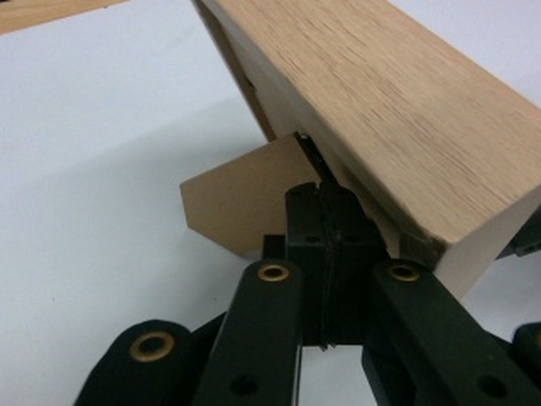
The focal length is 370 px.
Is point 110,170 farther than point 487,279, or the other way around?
point 110,170

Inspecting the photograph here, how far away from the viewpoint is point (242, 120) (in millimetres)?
229

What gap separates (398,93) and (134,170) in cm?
17.1

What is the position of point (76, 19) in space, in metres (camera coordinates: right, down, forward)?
(-0.151, -0.144, 0.290)

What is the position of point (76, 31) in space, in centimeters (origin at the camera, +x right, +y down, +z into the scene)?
(-14.6, -12.9, 27.9)

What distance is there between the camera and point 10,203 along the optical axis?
0.18 m

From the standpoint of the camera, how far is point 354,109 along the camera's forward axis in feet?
0.19

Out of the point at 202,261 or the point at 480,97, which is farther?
the point at 202,261

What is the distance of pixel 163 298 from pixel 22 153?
0.399 feet

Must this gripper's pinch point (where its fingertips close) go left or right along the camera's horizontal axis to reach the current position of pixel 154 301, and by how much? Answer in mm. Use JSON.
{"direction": "left", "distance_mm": 62}

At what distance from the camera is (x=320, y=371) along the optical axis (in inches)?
5.62

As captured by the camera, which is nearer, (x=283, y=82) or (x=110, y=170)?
(x=283, y=82)

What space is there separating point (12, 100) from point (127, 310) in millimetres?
164

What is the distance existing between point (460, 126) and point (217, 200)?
0.11 meters

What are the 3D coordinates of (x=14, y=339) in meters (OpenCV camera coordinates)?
(-0.100, 0.053, 0.146)

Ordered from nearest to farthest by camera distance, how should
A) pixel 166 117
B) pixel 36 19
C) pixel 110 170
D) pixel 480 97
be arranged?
1. pixel 480 97
2. pixel 110 170
3. pixel 166 117
4. pixel 36 19

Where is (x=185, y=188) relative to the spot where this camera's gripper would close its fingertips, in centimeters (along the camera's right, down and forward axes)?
(-5.0, -1.4, 4.6)

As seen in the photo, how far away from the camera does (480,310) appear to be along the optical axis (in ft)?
0.53

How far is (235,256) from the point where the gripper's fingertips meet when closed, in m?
0.07

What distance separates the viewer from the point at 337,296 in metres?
0.07

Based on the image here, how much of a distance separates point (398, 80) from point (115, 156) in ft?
0.60

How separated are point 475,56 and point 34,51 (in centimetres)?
33.4

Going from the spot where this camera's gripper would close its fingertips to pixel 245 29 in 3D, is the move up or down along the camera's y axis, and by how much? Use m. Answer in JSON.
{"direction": "up", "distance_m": 0.042}

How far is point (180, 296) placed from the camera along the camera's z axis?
159mm

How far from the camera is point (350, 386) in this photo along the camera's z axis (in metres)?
0.14

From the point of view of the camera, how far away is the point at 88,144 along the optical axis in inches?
8.27

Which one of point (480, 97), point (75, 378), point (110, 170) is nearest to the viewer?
point (480, 97)
